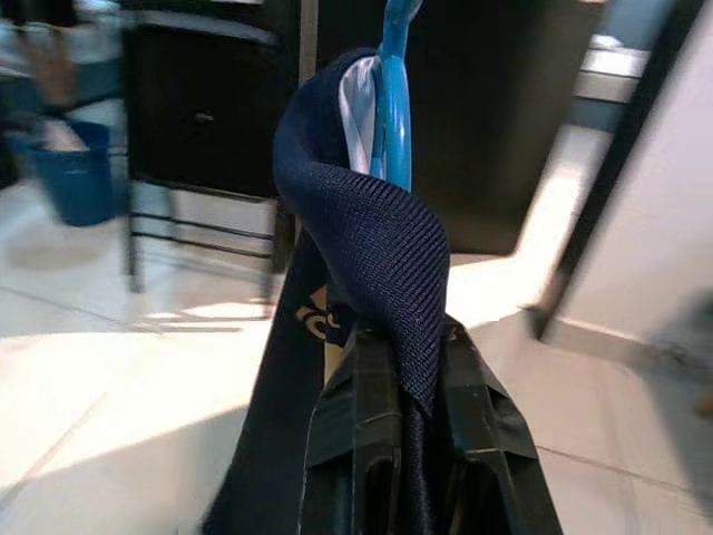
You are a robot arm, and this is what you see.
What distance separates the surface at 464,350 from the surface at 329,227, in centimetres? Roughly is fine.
3 cm
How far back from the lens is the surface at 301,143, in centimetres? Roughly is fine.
12 cm
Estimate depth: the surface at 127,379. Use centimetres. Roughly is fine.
94 cm
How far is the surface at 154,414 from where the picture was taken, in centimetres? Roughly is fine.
89 cm
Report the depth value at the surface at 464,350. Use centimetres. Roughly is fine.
8 cm
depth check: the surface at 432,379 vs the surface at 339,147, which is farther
the surface at 339,147
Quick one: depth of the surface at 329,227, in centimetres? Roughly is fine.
9 cm
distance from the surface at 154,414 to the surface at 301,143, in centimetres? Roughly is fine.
92 cm
